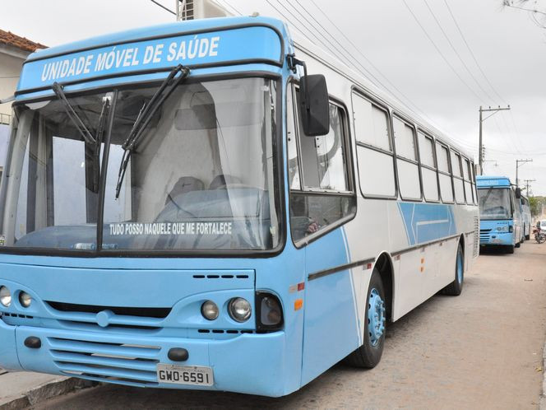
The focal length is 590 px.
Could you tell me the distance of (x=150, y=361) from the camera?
3767 mm

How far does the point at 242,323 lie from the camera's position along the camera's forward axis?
3626mm

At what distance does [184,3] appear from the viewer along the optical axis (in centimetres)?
473

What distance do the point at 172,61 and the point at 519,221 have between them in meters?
26.9

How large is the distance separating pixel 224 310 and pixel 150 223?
80 centimetres

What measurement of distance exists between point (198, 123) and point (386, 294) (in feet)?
10.9

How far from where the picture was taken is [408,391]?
521 centimetres

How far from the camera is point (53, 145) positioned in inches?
176

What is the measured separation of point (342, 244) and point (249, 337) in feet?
4.79

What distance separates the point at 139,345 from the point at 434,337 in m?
4.76

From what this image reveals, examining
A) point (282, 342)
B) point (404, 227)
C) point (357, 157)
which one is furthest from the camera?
point (404, 227)

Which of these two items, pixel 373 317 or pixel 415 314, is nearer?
pixel 373 317

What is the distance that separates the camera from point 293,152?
4054 mm

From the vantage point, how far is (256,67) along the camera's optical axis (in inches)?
151

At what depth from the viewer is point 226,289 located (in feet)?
11.9

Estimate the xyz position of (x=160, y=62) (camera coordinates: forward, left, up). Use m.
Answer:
(4.00, 0.77, 0.97)

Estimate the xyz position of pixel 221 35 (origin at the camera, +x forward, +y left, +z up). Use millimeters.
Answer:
(3959, 348, 1145)

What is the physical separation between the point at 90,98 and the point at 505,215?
20.9 metres

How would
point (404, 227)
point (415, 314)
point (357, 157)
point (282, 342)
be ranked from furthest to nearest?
point (415, 314), point (404, 227), point (357, 157), point (282, 342)

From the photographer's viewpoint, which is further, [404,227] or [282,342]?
[404,227]

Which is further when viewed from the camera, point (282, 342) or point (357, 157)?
point (357, 157)

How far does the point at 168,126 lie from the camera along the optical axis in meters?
4.00

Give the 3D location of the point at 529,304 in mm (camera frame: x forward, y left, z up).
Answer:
(10334, -4485, -1735)
